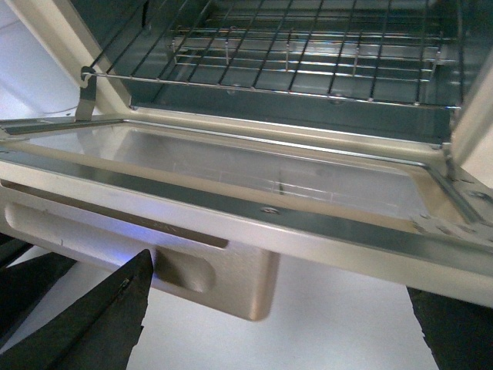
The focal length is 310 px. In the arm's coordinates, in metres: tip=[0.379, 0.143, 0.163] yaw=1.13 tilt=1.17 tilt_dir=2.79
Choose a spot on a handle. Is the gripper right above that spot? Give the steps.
Handle: pixel (193, 263)
Where the gripper would land: (270, 257)
Error right in the image ~ -0.024 m
Error up in the image ~ -0.003 m
Image right, in the arm's axes = (cos(yaw), sin(yaw)) = (cos(1.13), sin(1.13)) = (0.427, 0.904)
Image up, in the arm's axes = (-sin(yaw), cos(yaw)) = (-0.904, 0.427)
Move = error right * image right + error up * image up = -0.024 * (0.427, 0.904) + (-0.003) * (-0.904, 0.427) = (-0.008, -0.023) m
New position = tip + move = (0.379, 0.143) + (-0.008, -0.023) = (0.371, 0.120) m
Length of the move = sqrt((-0.008)**2 + (-0.023)**2) = 0.024 m
Lined up (within 0.02 m)? 0.024 >= 0.02, so no
